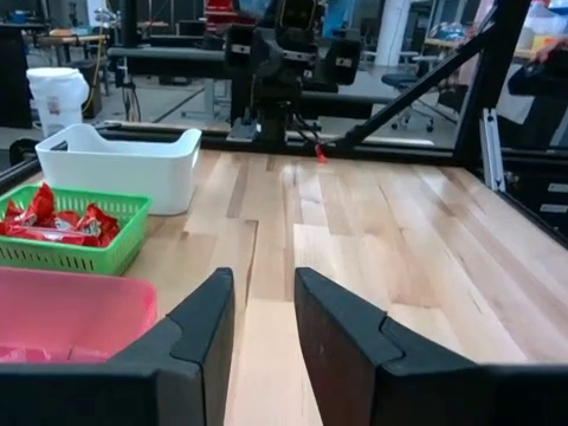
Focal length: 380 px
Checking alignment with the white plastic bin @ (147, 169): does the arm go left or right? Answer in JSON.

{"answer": "left"}

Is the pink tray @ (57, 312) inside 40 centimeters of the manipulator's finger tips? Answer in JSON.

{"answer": true}

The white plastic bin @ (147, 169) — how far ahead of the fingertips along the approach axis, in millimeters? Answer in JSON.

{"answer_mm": 350}

